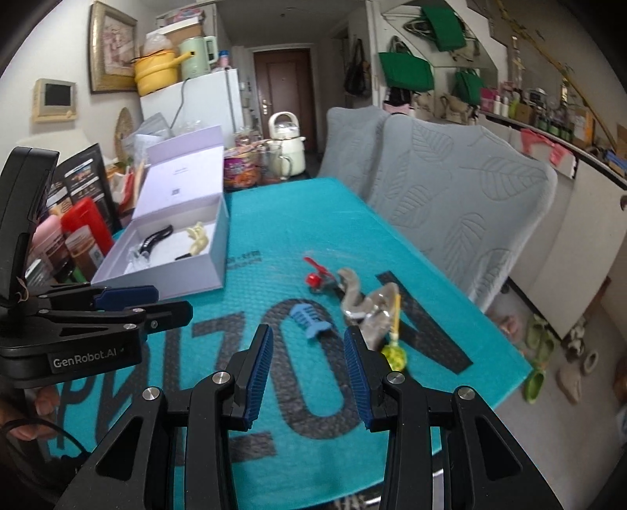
Question: Which has the larger depth value, the spot at (411, 126) or the spot at (191, 78)?
Answer: spot at (191, 78)

Question: I want to know how far the white fridge is from the camera. (in millimetres) Roughly is fine. If it isn't there, say n/a.
Answer: 874

Question: depth check: the spot at (265, 278) vs the spot at (188, 189), which is farther
Answer: spot at (188, 189)

